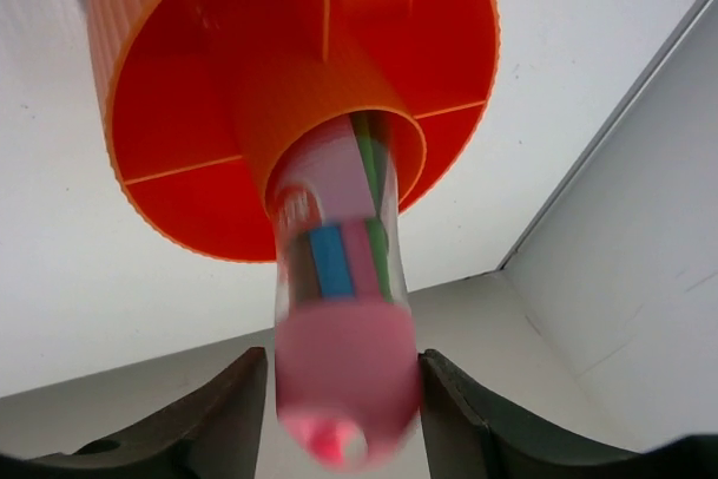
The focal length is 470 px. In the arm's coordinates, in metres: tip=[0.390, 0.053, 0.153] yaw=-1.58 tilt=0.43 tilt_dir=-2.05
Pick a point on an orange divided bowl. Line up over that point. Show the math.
Orange divided bowl: pixel (211, 85)
Going straight down, the gripper lands at: (208, 55)
Gap right in the picture ≈ -0.006 m
Gap up in the picture ≈ 0.019 m, ignoring height (the point only appears below the landing spot because of the viewpoint)
Picture right, in the arm's axes = (cos(yaw), sin(yaw)) = (cos(-1.58), sin(-1.58)) = (-0.009, -1.000)
Picture up, in the arm's axes = (-sin(yaw), cos(yaw)) = (1.000, -0.009)
Move = gap right · picture right + gap up · picture up = -0.006 · (-0.009, -1.000) + 0.019 · (1.000, -0.009) = (0.019, 0.006) m
Target = tip + move = (0.390, 0.053) + (0.019, 0.006) = (0.409, 0.059) m
Length of the move = √(0.019² + 0.006²) = 0.01992 m
Already lined up (within 0.02 m)? 0.01992 < 0.02, so yes
